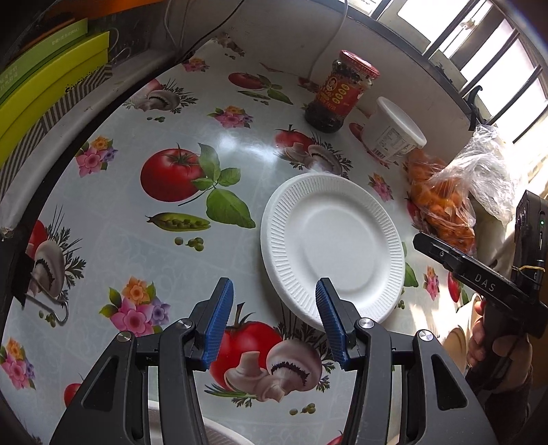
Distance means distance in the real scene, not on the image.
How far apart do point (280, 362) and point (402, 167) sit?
43.1 centimetres

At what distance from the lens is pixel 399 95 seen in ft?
1.118

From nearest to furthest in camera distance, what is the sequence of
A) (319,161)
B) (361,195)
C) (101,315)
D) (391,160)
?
(101,315) → (361,195) → (319,161) → (391,160)

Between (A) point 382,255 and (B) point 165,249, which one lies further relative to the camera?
(A) point 382,255

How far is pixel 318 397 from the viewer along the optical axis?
0.478 ft

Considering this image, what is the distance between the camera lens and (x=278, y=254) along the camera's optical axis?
7.06 inches

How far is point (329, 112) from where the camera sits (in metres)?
0.275

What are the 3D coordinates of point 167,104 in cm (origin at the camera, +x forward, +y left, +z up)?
(22.6, 14.3, 17.1)

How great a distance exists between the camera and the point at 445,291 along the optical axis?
26.8cm

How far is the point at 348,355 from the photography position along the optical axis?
64 mm

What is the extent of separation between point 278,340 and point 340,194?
0.573 ft

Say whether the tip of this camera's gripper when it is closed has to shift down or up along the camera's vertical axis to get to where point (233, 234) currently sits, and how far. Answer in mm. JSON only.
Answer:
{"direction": "up", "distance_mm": 31}

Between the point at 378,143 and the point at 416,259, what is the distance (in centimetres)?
20.6

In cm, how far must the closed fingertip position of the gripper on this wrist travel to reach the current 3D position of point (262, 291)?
4.8

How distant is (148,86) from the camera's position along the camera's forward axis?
0.217 metres

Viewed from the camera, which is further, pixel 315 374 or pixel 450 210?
pixel 450 210

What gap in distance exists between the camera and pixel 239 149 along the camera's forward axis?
0.754 feet

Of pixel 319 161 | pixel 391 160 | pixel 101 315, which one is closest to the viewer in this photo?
pixel 101 315

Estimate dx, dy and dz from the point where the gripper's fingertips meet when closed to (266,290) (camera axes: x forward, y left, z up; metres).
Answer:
(0.045, 0.005, -0.017)

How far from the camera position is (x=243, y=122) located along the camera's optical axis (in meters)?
0.253

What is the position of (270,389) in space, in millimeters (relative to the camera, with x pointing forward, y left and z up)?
(139, 2, -133)

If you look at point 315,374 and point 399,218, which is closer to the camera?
point 315,374

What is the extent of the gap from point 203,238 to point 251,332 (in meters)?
0.089

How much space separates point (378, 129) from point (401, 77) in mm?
188

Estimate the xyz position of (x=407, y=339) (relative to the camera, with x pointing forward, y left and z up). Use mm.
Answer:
(65, -56, -45)

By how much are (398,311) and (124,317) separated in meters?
0.291

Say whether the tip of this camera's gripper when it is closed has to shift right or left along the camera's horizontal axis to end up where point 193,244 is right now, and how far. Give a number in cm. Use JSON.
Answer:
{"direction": "left", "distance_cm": 6.7}
